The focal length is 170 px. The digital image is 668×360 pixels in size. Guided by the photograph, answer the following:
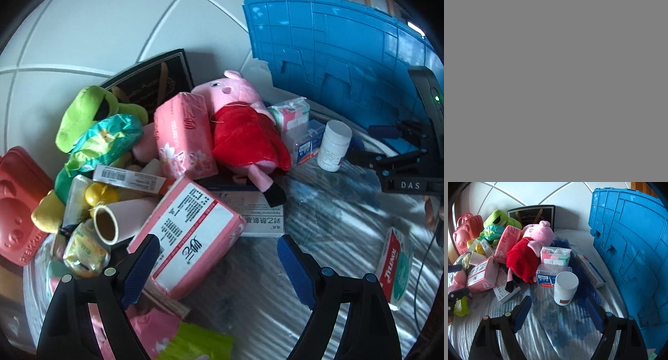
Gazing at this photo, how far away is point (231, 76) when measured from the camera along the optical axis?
0.760 feet

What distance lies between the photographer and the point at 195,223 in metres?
0.16

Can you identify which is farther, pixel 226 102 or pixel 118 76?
pixel 118 76

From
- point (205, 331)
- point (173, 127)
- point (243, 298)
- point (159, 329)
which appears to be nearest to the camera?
point (159, 329)

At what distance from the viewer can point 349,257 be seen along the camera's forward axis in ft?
0.53

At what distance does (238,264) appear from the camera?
0.19m

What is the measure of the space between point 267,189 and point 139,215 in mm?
160

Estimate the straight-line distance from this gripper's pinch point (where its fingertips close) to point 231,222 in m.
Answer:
0.03

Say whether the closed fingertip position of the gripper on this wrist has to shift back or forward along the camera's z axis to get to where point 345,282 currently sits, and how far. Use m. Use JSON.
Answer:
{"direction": "back", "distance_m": 0.073}

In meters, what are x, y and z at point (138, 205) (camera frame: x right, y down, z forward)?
(-0.099, 0.020, 0.196)

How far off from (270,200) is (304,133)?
4.74 inches

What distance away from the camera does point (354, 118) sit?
29.0 cm

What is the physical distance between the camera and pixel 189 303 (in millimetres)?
174

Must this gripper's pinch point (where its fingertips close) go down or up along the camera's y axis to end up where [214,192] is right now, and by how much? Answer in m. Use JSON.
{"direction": "up", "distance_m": 0.031}

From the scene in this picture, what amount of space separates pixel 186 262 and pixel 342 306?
0.20 meters

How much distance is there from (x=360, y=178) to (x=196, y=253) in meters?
0.28

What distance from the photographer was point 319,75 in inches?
10.54

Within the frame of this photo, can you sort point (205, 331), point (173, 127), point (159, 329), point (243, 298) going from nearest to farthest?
1. point (159, 329)
2. point (205, 331)
3. point (243, 298)
4. point (173, 127)

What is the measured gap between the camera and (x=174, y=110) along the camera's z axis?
7.74 inches

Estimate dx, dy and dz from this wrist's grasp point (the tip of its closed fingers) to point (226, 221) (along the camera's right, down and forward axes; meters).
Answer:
(0.007, -0.004, 0.029)

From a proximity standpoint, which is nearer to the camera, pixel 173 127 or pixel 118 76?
pixel 173 127

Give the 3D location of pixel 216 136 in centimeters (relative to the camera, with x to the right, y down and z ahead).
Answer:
(-0.3, -7.2, 22.4)

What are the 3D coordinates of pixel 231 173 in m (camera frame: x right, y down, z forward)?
(0.019, -0.023, 0.254)

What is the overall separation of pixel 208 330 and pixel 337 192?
25.7cm

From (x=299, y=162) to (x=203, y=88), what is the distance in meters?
0.20

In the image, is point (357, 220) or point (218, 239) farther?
point (357, 220)

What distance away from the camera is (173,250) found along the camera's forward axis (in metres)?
0.16
